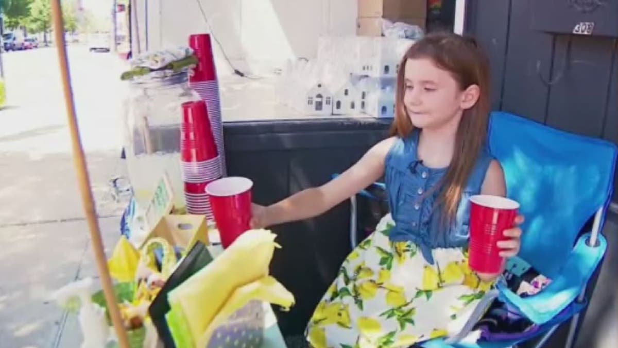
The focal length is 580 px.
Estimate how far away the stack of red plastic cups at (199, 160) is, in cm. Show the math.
Endpoints: (197, 100), (208, 221)
Real size ≈ 29.2 cm
Size in the image = √((208 - 197)² + (221 - 100)²) = 121 px
Distance = focal length × real size / size in the image = 580 × 29.2 / 121 = 140.0 cm
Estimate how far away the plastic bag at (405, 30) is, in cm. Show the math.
Endpoints: (381, 27), (424, 35)
Real size ≈ 16.5 cm
Size in the image = √((424 - 381)² + (35 - 27)²) = 44 px
Distance = focal length × real size / size in the image = 580 × 16.5 / 44 = 217.5 cm
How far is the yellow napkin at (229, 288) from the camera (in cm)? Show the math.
Endpoints: (168, 298), (279, 246)
Real size ≈ 16.4 cm
Size in the image = √((279 - 168)² + (298 - 246)²) = 123 px
Distance = focal length × real size / size in the image = 580 × 16.4 / 123 = 77.3 cm
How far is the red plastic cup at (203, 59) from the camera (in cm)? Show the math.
Endpoints: (200, 33), (203, 82)
Real size ≈ 13.8 cm
Size in the image = √((203 - 200)² + (82 - 33)²) = 49 px
Distance = focal length × real size / size in the image = 580 × 13.8 / 49 = 163.3 cm
